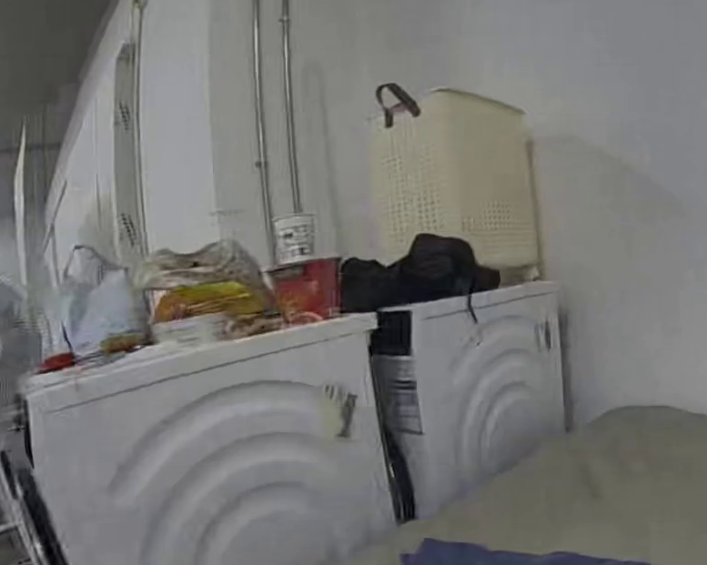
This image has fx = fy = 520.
From where the picture was taken, the point at 442,42 is about 1.72 m away.
From where the picture was taken, the point at 188,34 is about 1.82 m away.
From where the picture was taken, the point at 531,55 is about 1.45 m away.
From where the picture was taken, the point at 272,498 is about 0.73 m away.
From where the picture was taken, the point at 622,65 is about 1.22 m away.
